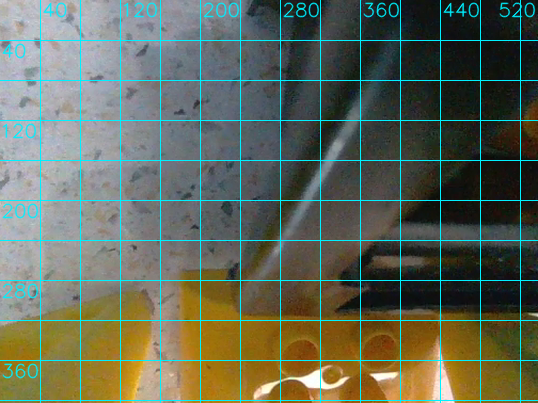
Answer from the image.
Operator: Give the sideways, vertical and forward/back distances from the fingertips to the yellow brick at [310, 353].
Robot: To get to the yellow brick at [310, 353]: 0.1 inches to the right, 0.0 inches down and 0.4 inches back.
